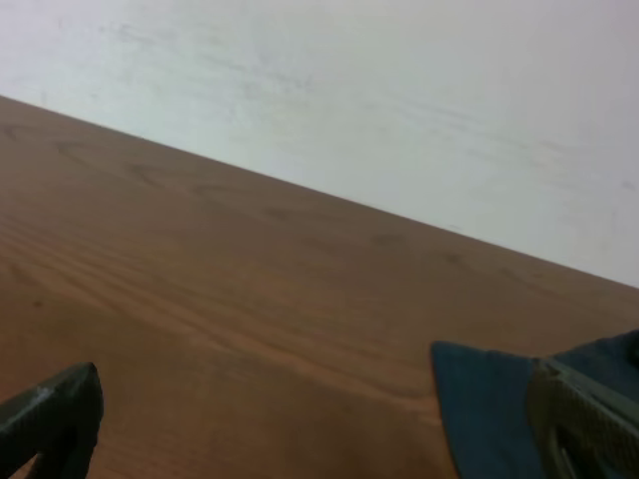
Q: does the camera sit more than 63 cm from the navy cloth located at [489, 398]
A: Nope.
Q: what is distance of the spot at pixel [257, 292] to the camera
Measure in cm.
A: 39.8 cm.
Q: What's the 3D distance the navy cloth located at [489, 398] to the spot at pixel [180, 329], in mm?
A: 254 mm.
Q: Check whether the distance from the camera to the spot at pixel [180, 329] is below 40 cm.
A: Yep.
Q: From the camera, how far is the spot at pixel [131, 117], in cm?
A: 63.7 cm.
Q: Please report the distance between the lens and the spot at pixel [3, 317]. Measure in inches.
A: 12.0 in.
